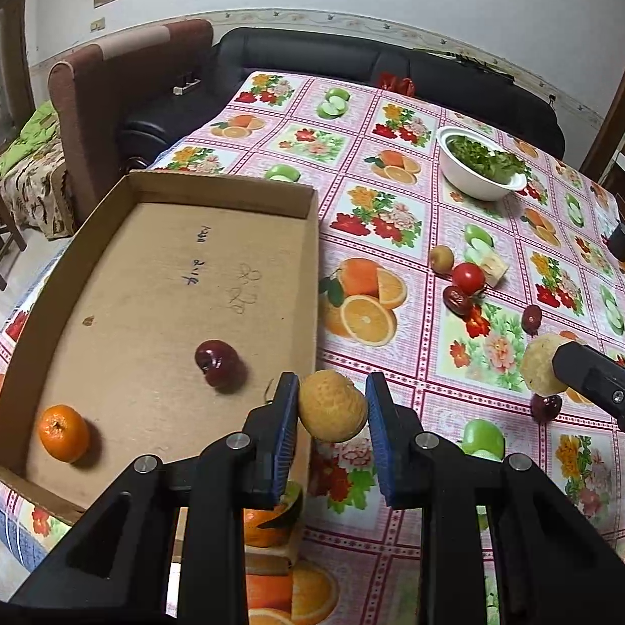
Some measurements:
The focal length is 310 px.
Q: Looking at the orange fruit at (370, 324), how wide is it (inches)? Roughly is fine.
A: Approx. 2 inches
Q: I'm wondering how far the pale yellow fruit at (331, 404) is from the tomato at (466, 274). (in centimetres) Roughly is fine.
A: Approx. 21 centimetres
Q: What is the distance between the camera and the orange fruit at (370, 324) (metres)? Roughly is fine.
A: Approx. 0.24 metres
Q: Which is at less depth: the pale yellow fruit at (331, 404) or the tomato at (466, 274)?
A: The pale yellow fruit
